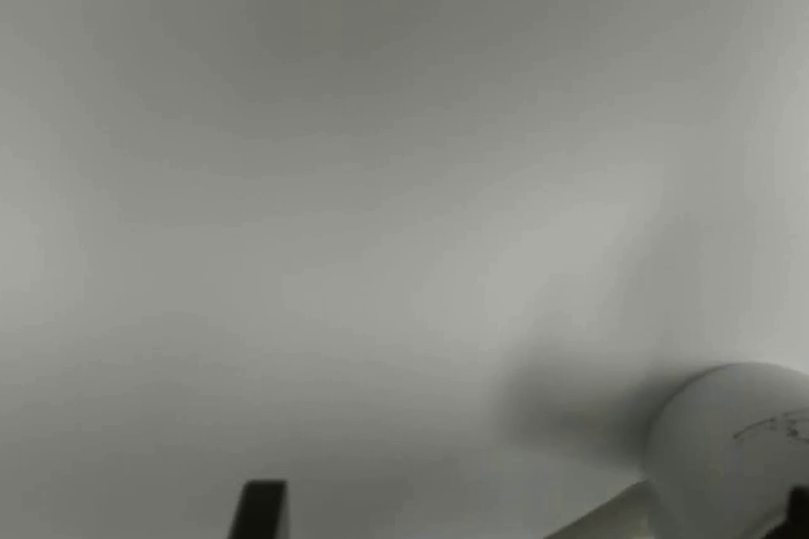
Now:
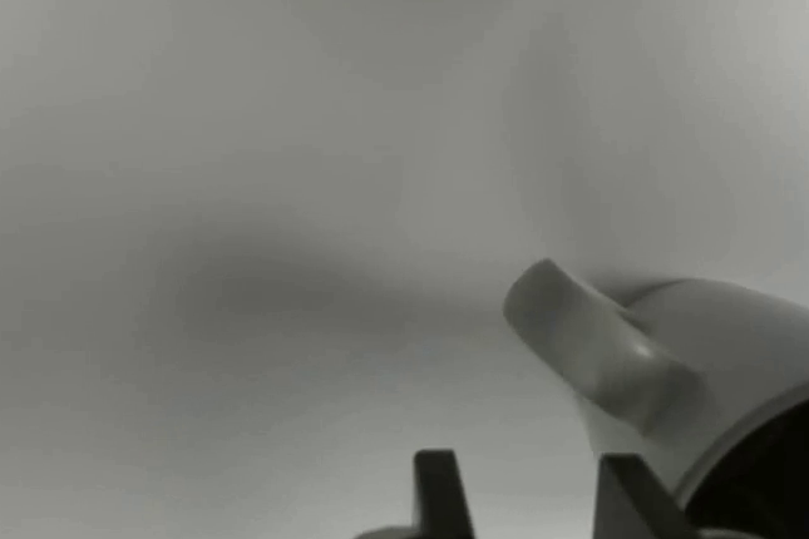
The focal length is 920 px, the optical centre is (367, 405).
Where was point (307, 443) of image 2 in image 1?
out of view
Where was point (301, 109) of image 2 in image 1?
[67, 379]
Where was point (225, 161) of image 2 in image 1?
[18, 423]
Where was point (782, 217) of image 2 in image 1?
[465, 423]
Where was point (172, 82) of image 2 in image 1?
out of view
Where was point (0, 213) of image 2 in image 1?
out of view
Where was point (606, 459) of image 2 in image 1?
on the gripper
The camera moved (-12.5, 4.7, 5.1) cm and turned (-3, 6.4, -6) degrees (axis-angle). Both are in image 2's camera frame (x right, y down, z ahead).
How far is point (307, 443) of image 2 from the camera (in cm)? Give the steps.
Match in image 1: out of view, so can't triangulate
Depth: about 30.6 cm
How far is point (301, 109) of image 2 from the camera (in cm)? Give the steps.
Match in image 1: (67, 379)
Lens distortion: small
Without the rotation = (67, 379) rotated by (3, -6.4, 6) degrees = (-46, 290)
Shift in x = -46 - 301 = -347 px
Pixels from centre = -46 - 367 = -413 px
Depth = (focal length * move right - pixels from centre * move ahead) / shift = (920 * (-12.5) - (-413) * 5.1) / (-347) = (-11500 - (-2106.3)) / (-347) = -9393.7 / (-347) = 27.1 cm
